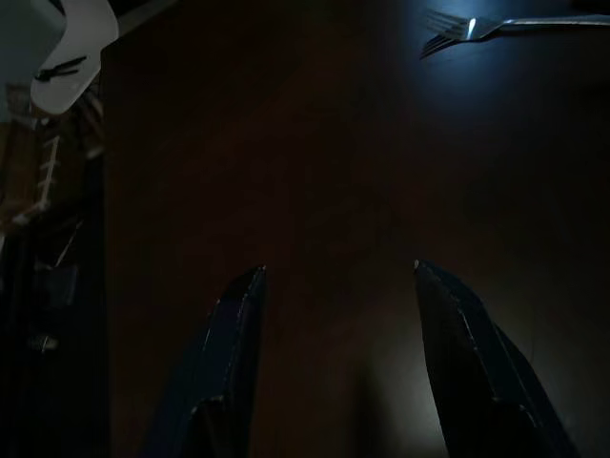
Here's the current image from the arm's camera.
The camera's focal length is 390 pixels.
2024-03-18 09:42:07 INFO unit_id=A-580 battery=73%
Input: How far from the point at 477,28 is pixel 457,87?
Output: 0.057 metres or so.
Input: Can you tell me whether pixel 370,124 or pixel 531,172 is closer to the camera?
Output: Closer: pixel 531,172
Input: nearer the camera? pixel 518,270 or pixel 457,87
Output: It's pixel 518,270.
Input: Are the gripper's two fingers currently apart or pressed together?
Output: The two fingers are apart, with a gap between them.
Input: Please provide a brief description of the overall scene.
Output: The scene is dimly lit and shows a dark brown surface viewed from above, with two dark gripper fingers reaching in from the bottom edge. Shiny metal cutlery with tines lies near the upper right, beside a patch of bluish reflected light. At the upper left, beyond the edge of the surface, there is a curved white object and some indistinct clutter.
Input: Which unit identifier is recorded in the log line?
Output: A-580
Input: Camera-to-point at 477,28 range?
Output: Around 0.267 metres.
